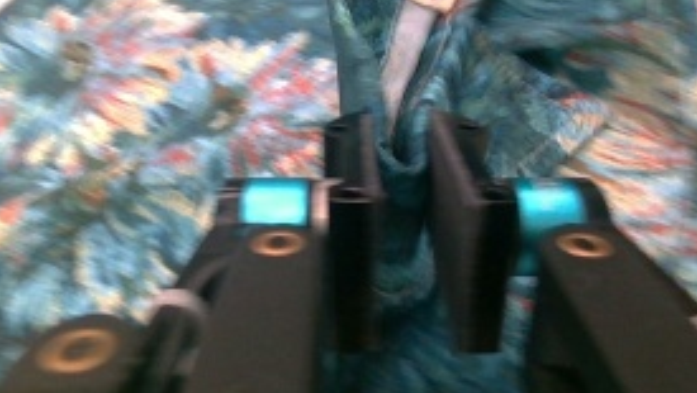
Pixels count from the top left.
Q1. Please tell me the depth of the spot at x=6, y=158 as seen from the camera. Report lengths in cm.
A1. 22.9 centimeters.

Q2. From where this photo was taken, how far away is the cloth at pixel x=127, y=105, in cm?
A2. 22.6 centimeters.

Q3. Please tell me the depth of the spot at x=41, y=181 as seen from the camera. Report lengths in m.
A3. 0.214 meters.

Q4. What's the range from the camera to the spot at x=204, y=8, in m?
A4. 0.250 meters.

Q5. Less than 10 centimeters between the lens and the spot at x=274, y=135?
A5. No.

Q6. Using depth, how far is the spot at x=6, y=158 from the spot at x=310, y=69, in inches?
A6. 5.3 inches.

